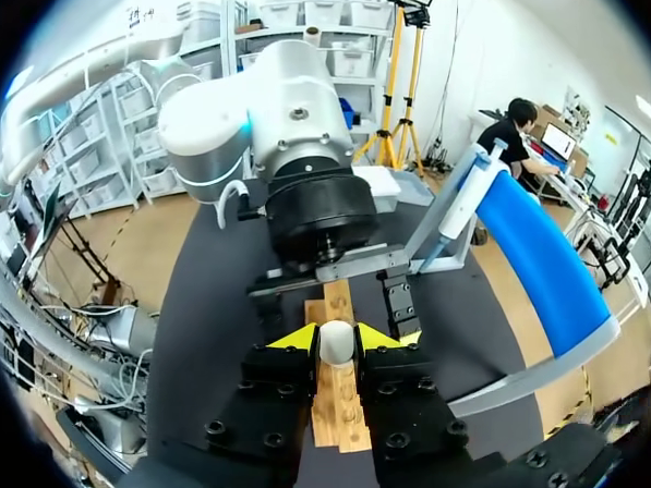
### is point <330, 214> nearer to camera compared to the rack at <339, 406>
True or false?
True

